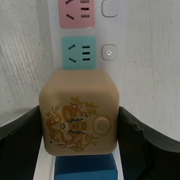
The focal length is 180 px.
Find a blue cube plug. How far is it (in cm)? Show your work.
Position in the image: (86, 178)
Edge pixels: (54, 174), (117, 174)
Apparent size = 117 - 54 = 63 px
True size ≈ 5.8 cm
Distance = focal length × true size / apparent size = 180 × 5.8 / 63 = 16.6 cm
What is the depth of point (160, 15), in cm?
20.4
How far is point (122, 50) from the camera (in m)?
0.184
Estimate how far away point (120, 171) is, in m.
0.281
